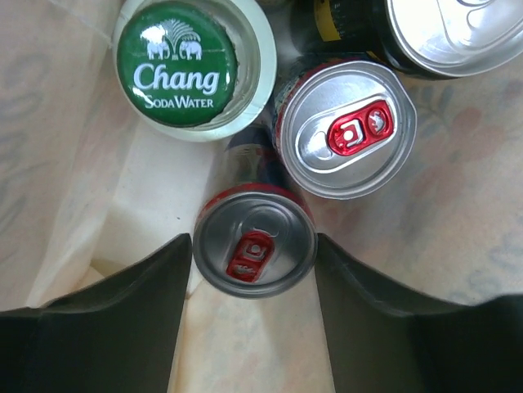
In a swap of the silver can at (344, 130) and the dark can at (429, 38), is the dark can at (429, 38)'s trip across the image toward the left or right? Left
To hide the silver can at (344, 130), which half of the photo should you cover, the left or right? Right
